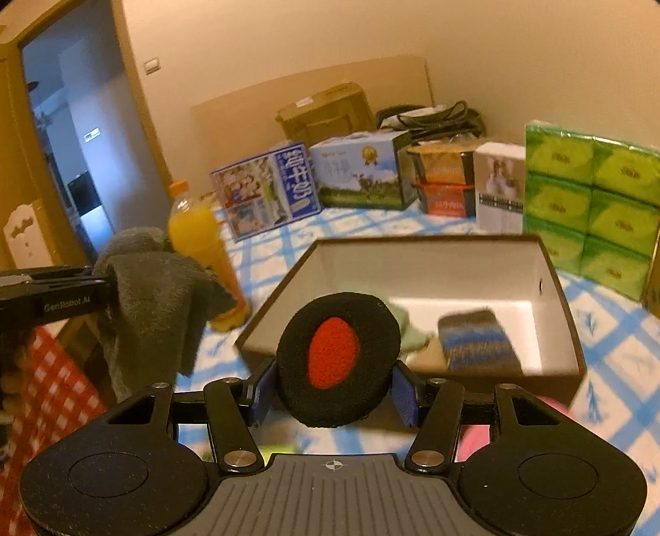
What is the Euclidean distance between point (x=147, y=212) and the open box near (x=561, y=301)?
120.9 inches
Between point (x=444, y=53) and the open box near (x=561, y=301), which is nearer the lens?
the open box near (x=561, y=301)
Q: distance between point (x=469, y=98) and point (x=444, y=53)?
11.7 inches
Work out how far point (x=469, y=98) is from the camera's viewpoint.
52.6 inches
